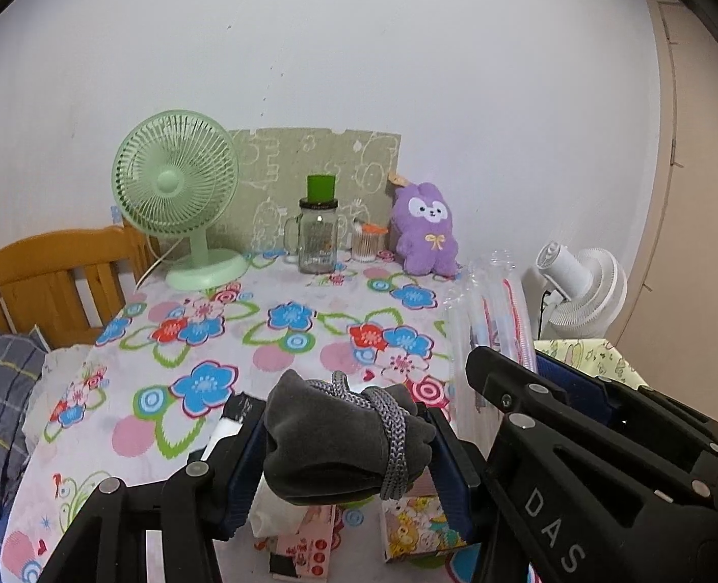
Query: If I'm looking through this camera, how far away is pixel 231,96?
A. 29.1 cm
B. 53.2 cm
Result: B.
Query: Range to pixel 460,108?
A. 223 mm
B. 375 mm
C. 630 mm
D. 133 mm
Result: C.
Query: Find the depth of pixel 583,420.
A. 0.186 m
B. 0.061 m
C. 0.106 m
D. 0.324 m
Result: B.
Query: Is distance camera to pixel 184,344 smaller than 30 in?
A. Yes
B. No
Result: A.
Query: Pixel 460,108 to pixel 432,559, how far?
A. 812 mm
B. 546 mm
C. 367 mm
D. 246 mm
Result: A.
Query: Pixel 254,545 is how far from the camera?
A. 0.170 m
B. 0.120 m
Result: A.
